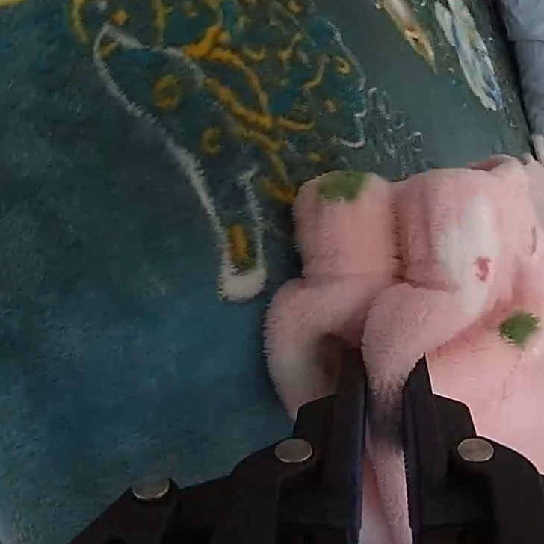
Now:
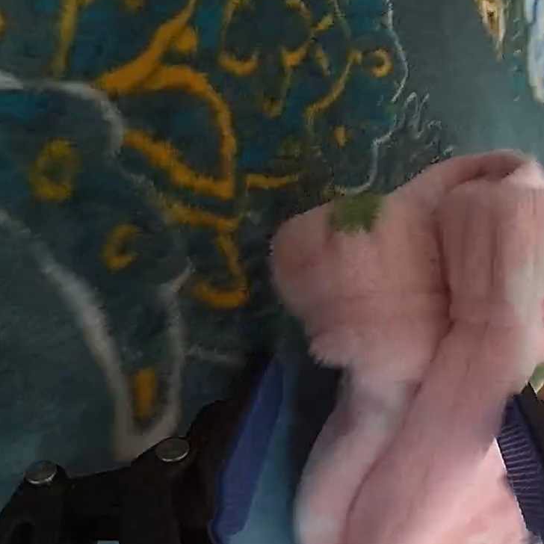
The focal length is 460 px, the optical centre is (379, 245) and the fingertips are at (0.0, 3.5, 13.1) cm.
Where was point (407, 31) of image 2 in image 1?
[354, 48]
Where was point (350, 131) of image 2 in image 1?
[335, 104]
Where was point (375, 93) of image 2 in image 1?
[345, 83]
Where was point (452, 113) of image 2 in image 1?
[411, 111]
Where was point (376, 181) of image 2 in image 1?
[367, 142]
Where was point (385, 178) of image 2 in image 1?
[372, 140]
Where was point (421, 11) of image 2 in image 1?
[359, 37]
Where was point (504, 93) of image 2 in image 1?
[452, 101]
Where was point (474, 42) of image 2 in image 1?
[409, 61]
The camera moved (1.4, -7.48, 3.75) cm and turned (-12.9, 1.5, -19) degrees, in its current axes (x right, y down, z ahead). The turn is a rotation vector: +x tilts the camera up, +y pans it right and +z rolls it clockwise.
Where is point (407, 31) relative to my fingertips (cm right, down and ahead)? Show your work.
Same point in image 1: (354, 48)
Lens distortion: large, but it mostly cancels out here
Without the rotation = (354, 48) rotated by (12.9, -1.5, 19) degrees = (431, -87)
Parallax in y = -87 - 31 = -118 px
Pixels from centre = -87 - 245 = -332 px
Depth = (focal length * move down - pixels from centre * move ahead) / parallax = (460 * (-7.48) - (-332) * 3.75) / (-118) = (-3440.8 - (-1245)) / (-118) = -2195.8 / (-118) = 18.6 cm
Right of the camera: about 1.2 cm
Down from the camera: about -9.4 cm
From the fingertips = (right, down, depth) - fingertips = (1.2, -9.4, 18.6) - (0.0, 3.5, 13.1) = (1.2, -12.9, 5.5) cm
Between the fingers? no
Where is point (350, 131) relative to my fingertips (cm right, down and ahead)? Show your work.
Same point in image 1: (335, 104)
Lens distortion: small
Without the rotation = (335, 104) rotated by (12.9, -1.5, 19) degrees = (390, -28)
Parallax in y = -28 - 131 = -159 px
Pixels from centre = -28 - 245 = -273 px
Depth = (focal length * move down - pixels from centre * move ahead) / parallax = (460 * (-7.48) - (-273) * 3.75) / (-159) = (-3440.8 - (-1023.75)) / (-159) = -2417.05 / (-159) = 15.2 cm
Right of the camera = (x - centre x) * depth / focal length = (350 - 379) * 15.2 / 460 = -1.0 cm
Down from the camera = (y - centre y) * depth / focal length = (131 - 245) * 15.2 / 460 = -3.8 cm
From the fingertips = (right, down, depth) - fingertips = (-1.0, -3.8, 15.2) - (0.0, 3.5, 13.1) = (-1.0, -7.3, 2.1) cm
Between the fingers? no
